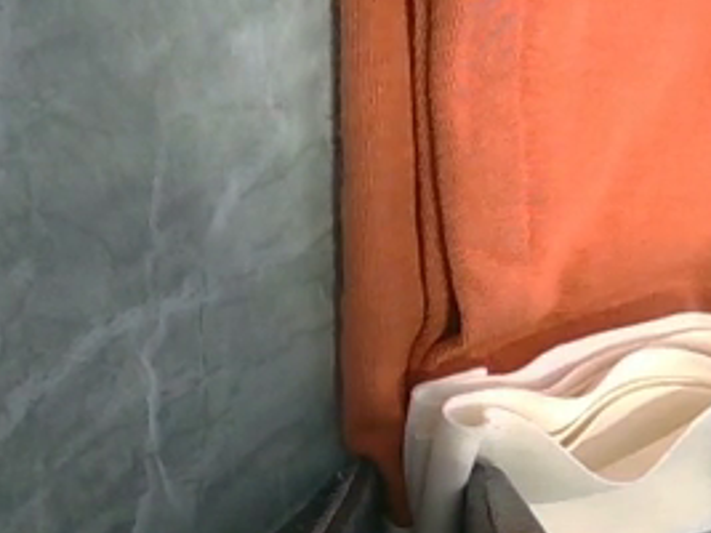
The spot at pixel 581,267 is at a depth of 0.152 metres.
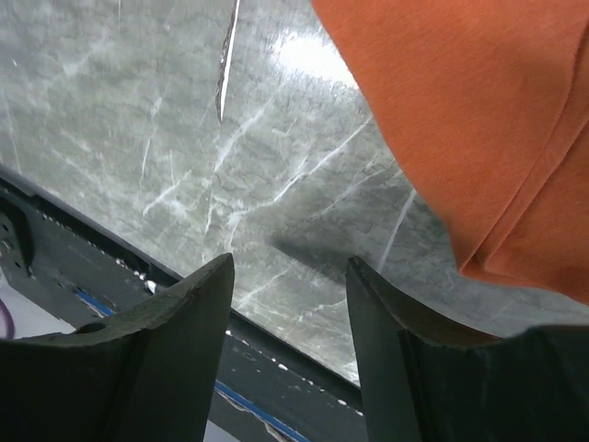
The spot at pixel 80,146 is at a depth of 0.193 metres.
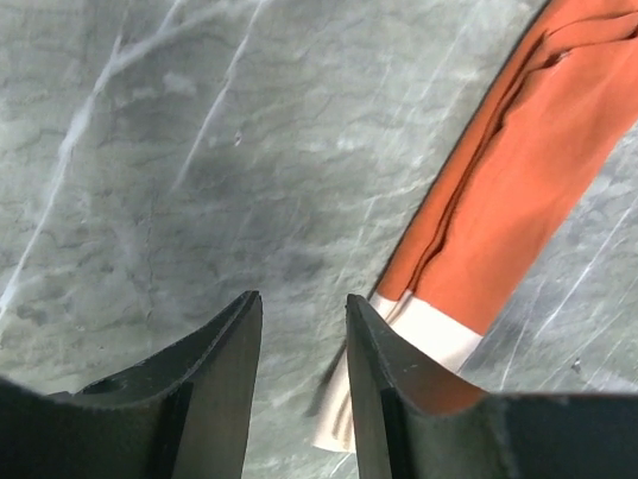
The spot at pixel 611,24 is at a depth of 0.186 metres.
